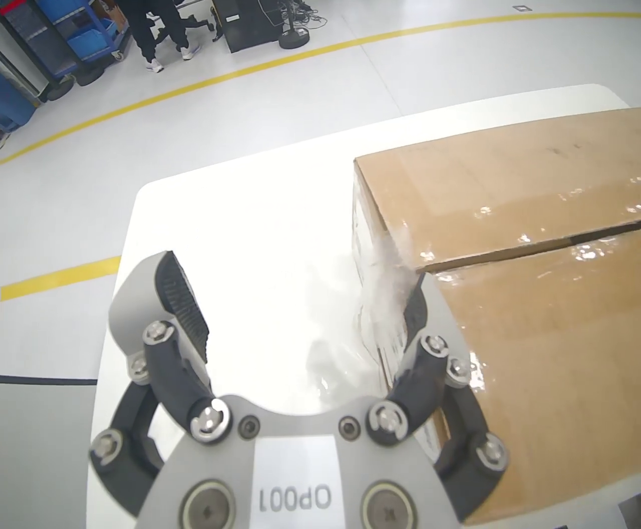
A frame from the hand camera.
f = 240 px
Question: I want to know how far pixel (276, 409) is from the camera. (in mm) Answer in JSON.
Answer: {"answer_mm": 271}

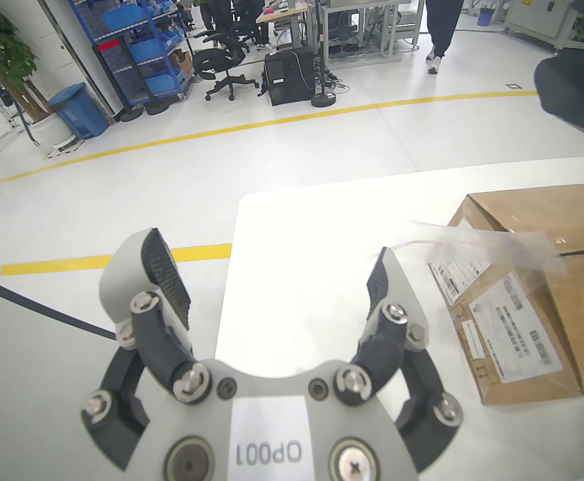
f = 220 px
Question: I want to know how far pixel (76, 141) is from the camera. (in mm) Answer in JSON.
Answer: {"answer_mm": 2717}

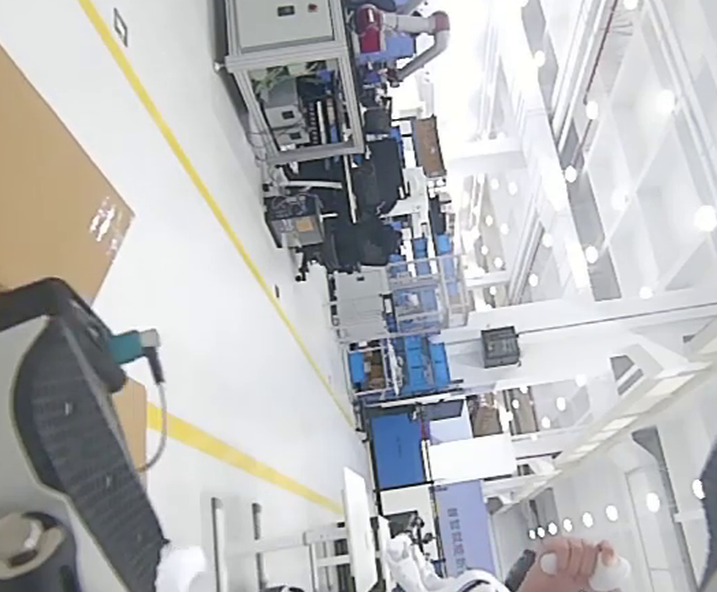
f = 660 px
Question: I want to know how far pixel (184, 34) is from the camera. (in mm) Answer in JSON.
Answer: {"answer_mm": 3634}

